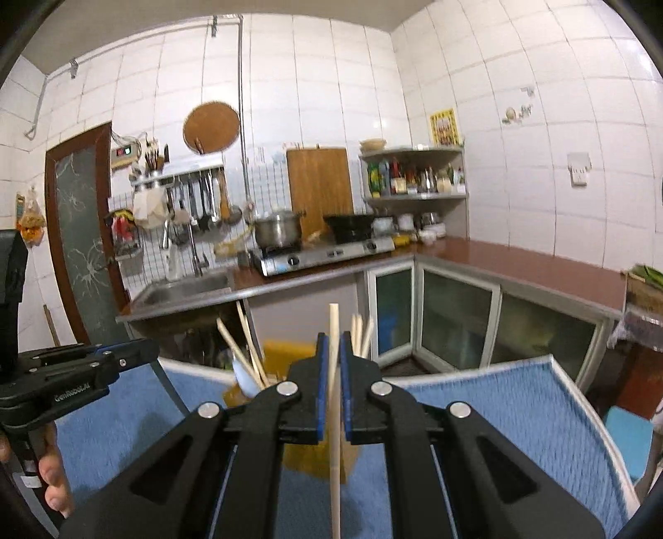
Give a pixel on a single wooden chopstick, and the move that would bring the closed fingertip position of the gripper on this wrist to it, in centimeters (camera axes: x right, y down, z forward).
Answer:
[334,398], offset (0.0, 2.3, -2.0)

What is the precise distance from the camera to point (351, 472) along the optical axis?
0.26 metres

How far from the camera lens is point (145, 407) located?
358 millimetres

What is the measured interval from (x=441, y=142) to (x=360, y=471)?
1962 millimetres

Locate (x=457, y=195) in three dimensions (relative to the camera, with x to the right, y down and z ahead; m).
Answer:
(0.820, -0.502, 1.480)

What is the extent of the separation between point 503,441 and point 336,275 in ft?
3.67

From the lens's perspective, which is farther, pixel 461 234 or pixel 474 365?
pixel 461 234

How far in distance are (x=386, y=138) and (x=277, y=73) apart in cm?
96.8

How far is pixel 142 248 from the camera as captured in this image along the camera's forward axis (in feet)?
4.13

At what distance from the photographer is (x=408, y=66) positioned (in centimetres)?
156.0

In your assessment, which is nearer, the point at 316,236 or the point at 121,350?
the point at 121,350

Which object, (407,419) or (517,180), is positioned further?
(517,180)

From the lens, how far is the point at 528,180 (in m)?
1.06

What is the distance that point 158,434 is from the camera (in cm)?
29.9

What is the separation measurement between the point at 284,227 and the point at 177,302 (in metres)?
0.62

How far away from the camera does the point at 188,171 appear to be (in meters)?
1.19

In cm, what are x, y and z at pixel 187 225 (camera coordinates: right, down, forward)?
(-80.9, -26.2, 124.3)

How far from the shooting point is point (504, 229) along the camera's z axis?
130.7 cm
